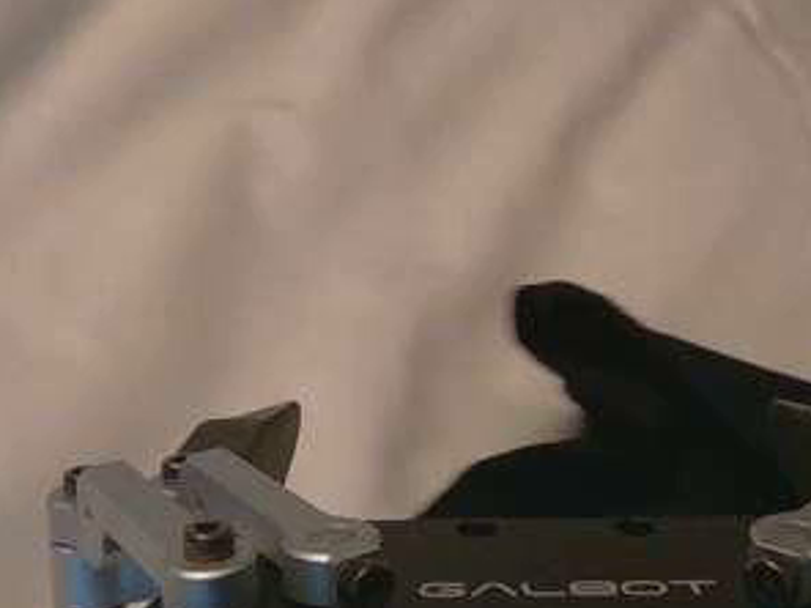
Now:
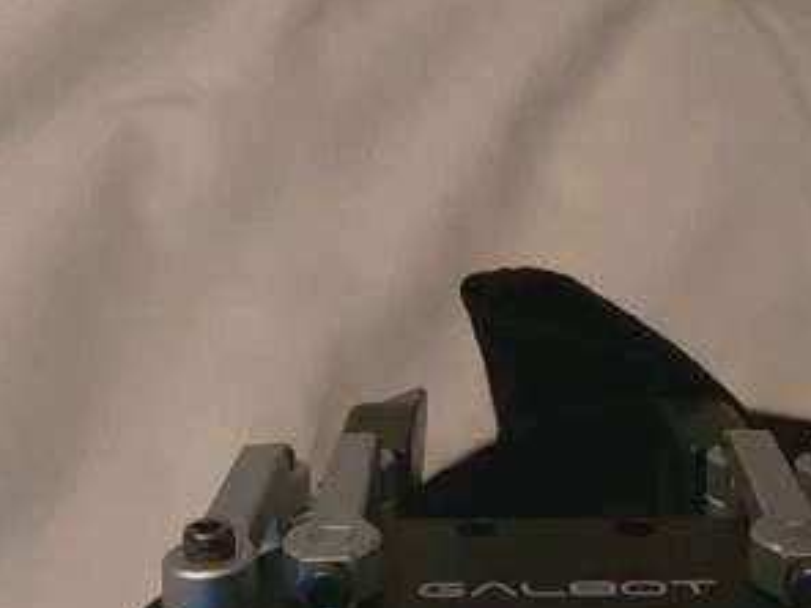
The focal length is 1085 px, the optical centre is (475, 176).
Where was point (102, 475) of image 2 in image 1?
[242, 407]
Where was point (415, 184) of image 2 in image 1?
[478, 187]
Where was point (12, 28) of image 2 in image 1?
[135, 34]
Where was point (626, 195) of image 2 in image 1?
[655, 206]
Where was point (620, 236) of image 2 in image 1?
[651, 240]
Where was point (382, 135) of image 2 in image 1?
[449, 143]
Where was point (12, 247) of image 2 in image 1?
[153, 222]
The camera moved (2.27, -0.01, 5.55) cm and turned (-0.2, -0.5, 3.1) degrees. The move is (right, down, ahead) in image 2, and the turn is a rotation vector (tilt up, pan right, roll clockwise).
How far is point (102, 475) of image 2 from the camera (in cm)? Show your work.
Same point in image 1: (242, 407)
Lens distortion: small
Corrected for the turn = (242, 407) rotated by (0.2, 0.5, -3.1) degrees = (265, 415)
Disparity in x = 265 - 102 = 163 px
Pixels from centre = 265 - 475 = -210 px
Depth = (focal length * move right - pixels from centre * move ahead) / disparity = (1085 * 2.27 - (-210) * 5.55) / 163 = (2462.95 - (-1165.5)) / 163 = 3628.45 / 163 = 22.3 cm
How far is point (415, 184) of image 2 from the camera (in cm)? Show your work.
Same point in image 1: (478, 187)
Lens distortion: small
Corrected for the turn = (478, 187) rotated by (0.2, 0.5, -3.1) degrees = (488, 183)
Disparity in x = 488 - 415 = 73 px
Pixels from centre = 488 - 475 = 13 px
Depth = (focal length * move right - pixels from centre * move ahead) / disparity = (1085 * 2.27 - 13 * 5.55) / 73 = (2462.95 - 72.15) / 73 = 2390.8 / 73 = 32.8 cm
